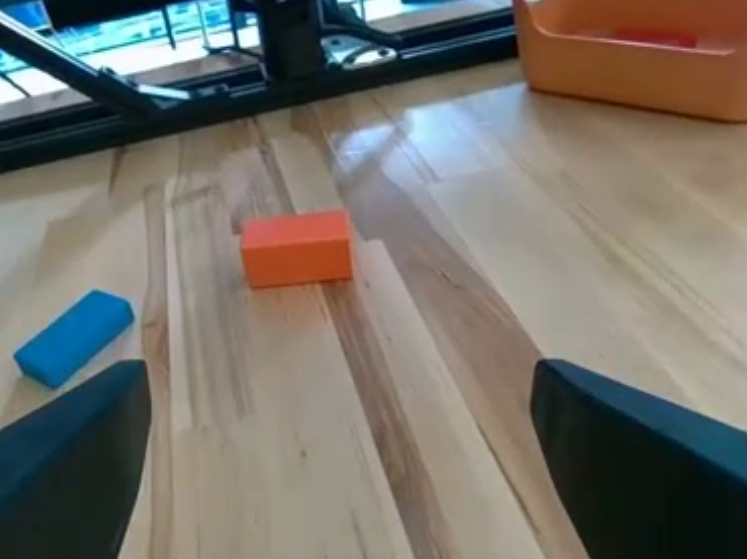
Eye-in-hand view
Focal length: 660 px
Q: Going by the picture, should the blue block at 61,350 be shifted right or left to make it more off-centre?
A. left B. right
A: A. left
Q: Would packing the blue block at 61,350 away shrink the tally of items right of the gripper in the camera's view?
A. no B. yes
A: A. no
